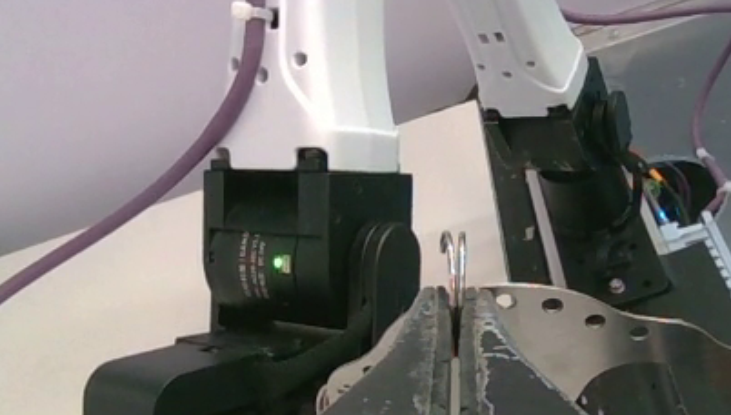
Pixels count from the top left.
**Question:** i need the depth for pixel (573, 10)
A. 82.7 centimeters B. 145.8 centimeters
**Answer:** A

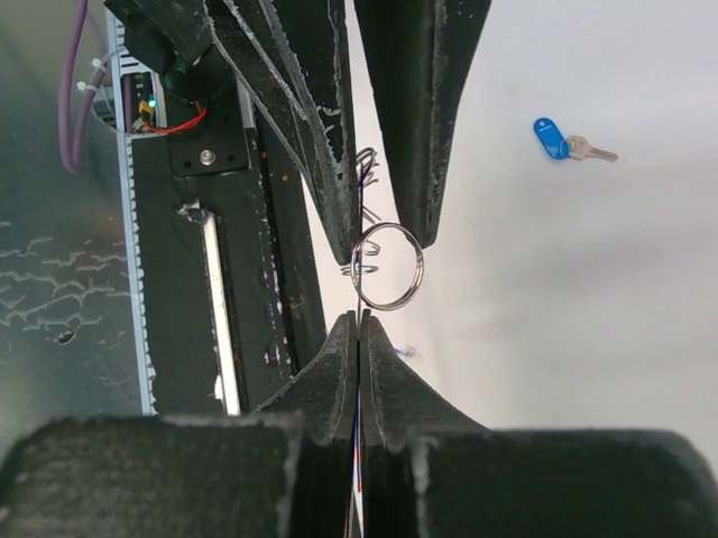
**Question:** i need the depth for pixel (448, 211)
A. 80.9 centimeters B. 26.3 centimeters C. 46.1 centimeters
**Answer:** C

